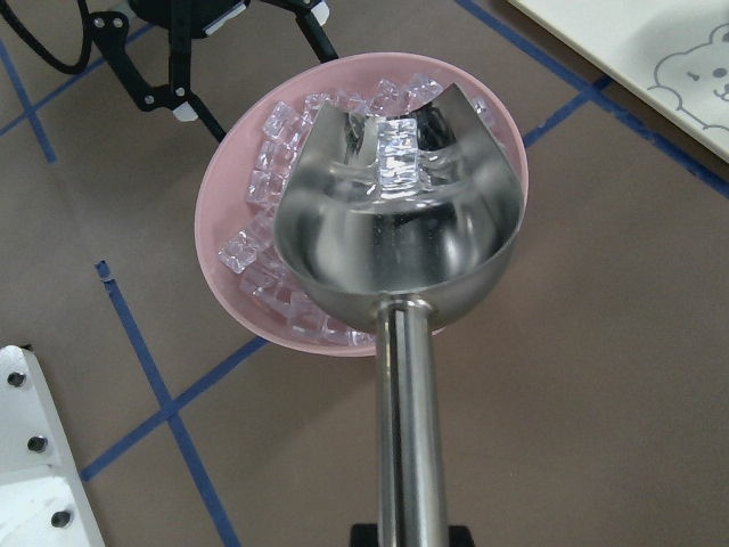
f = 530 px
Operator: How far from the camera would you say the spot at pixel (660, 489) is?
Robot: 29.3 cm
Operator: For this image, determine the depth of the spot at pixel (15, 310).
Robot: 46.4 cm
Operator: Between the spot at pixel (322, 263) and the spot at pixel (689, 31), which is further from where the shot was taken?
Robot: the spot at pixel (689, 31)
